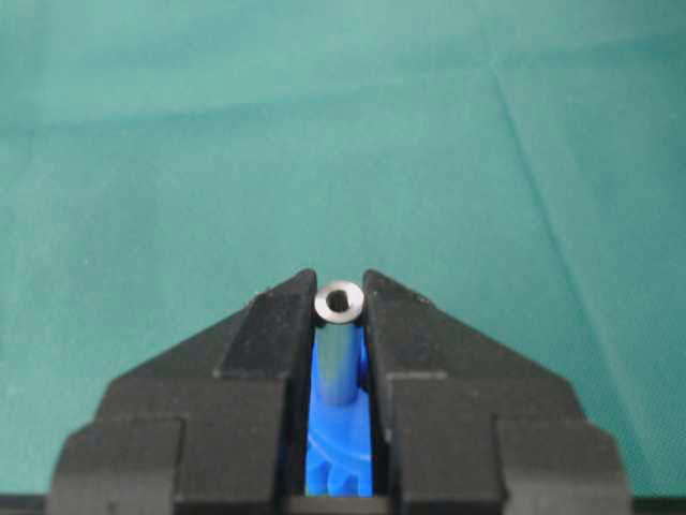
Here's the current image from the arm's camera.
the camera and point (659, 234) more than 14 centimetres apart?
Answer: yes
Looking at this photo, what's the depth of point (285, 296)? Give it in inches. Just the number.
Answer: 5.2
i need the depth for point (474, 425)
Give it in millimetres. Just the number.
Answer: 83
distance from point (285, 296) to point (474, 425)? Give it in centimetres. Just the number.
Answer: 5.6
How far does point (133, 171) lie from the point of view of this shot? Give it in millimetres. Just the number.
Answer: 306
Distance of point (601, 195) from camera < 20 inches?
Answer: yes
